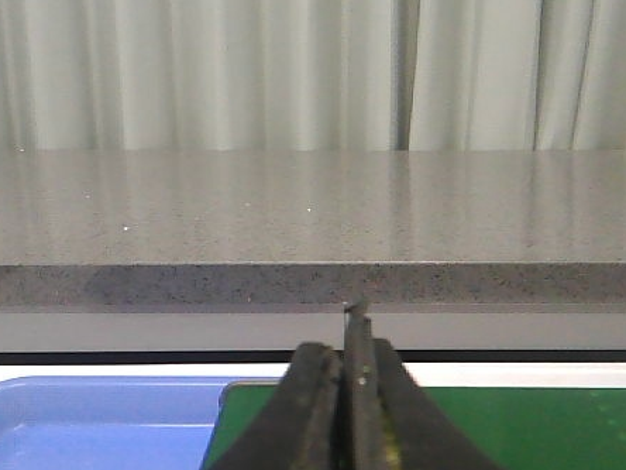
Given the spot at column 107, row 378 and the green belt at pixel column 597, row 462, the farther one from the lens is the spot at column 107, row 378.
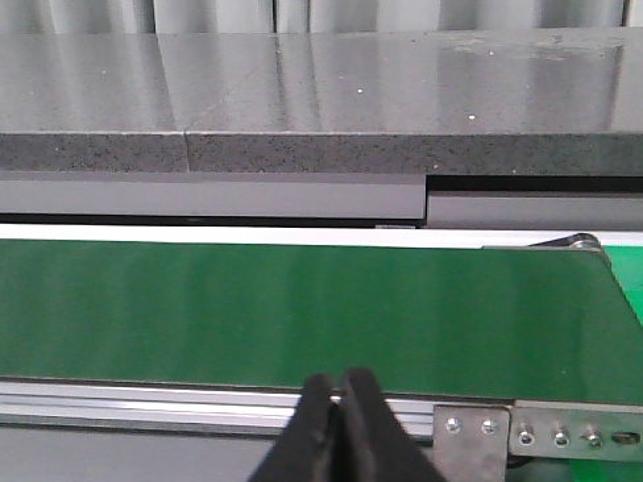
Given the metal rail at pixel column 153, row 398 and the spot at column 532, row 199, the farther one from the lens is the spot at column 532, row 199.
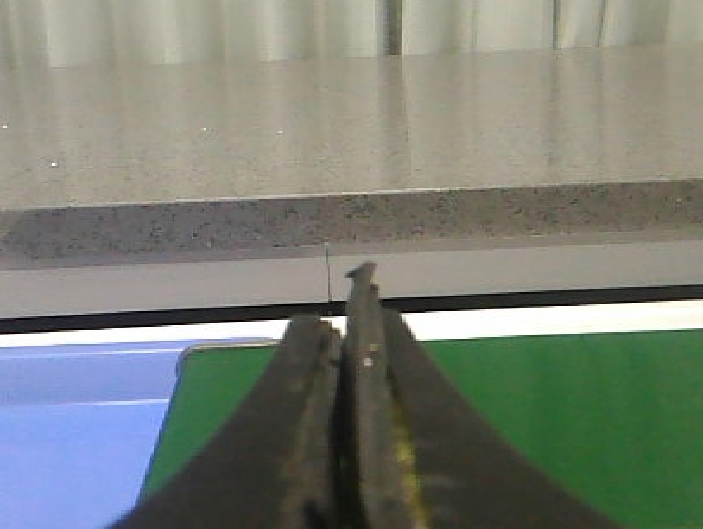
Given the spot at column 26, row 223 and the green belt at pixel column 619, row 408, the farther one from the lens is the spot at column 26, row 223.
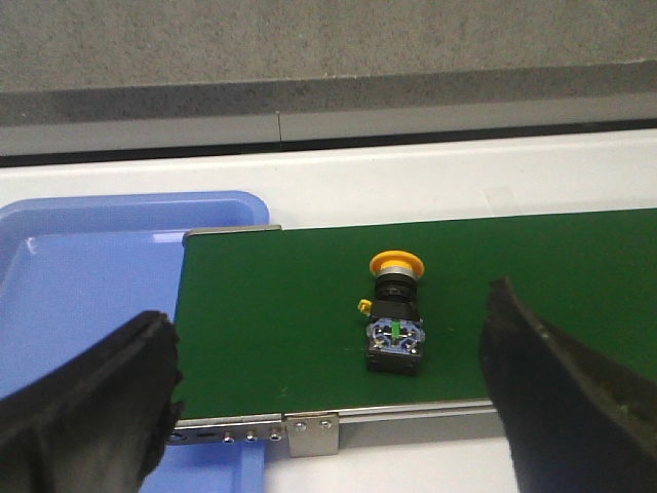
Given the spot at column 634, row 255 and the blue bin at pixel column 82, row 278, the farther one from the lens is the blue bin at pixel column 82, row 278.
